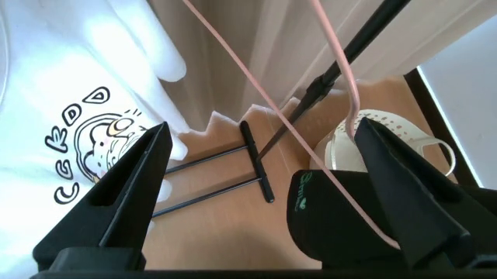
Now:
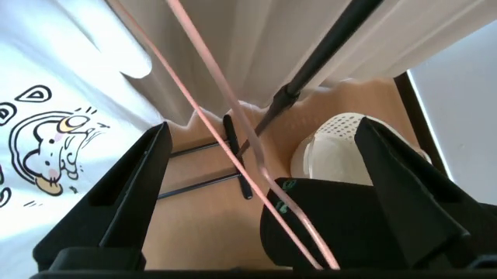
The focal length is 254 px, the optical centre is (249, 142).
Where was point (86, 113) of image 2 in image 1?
[133, 115]
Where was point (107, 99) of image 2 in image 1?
[149, 103]
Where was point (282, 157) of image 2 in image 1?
[301, 160]
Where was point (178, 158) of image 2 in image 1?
[200, 165]
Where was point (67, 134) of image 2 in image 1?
[113, 138]
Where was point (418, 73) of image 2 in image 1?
[429, 68]
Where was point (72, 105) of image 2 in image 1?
[123, 106]
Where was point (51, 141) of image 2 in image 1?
[101, 144]
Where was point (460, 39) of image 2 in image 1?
[469, 30]
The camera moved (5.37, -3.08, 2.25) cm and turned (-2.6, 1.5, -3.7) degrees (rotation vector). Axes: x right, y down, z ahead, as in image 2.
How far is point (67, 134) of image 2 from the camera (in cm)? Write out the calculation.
In image 1: (113, 138)
Lens distortion: too large to triangulate
Depth ≈ 41.9 cm
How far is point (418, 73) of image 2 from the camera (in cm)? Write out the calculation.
In image 1: (429, 68)
Lens distortion: small
Without the rotation = (429, 68) rotated by (2.6, -1.5, 3.7) degrees = (426, 68)
Disparity in x = 426 - 418 = 8 px, too small to triangulate
Depth ≈ 125.5 cm
